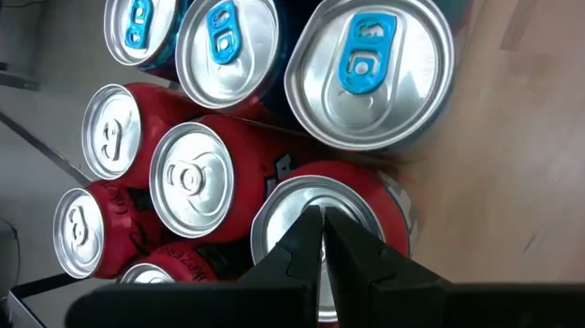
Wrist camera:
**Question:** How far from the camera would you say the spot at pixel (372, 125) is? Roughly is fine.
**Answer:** Looks like 9 centimetres.

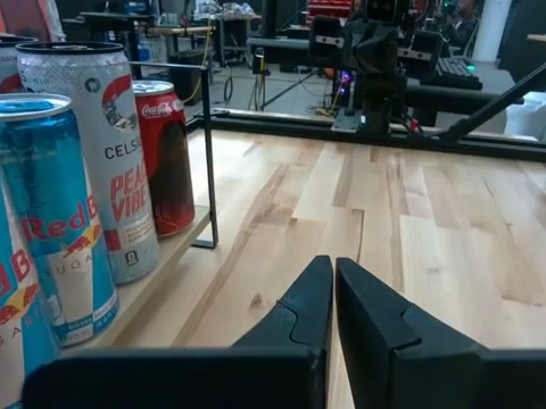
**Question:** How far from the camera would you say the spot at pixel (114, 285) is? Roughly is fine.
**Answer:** Looks like 25 centimetres.

